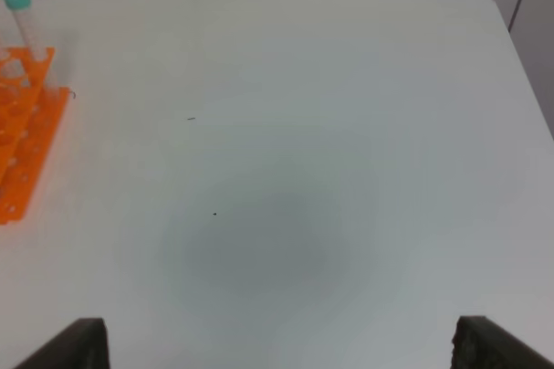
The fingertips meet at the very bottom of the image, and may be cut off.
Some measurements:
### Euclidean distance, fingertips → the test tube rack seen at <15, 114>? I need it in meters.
0.425

